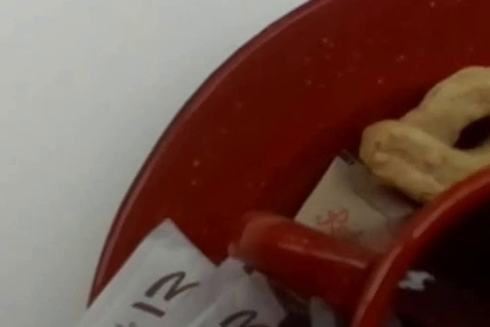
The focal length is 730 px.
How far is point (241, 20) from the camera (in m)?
0.228
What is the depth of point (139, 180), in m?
0.203
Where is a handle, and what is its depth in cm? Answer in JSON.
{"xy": [305, 254], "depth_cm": 17.5}
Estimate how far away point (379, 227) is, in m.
0.214
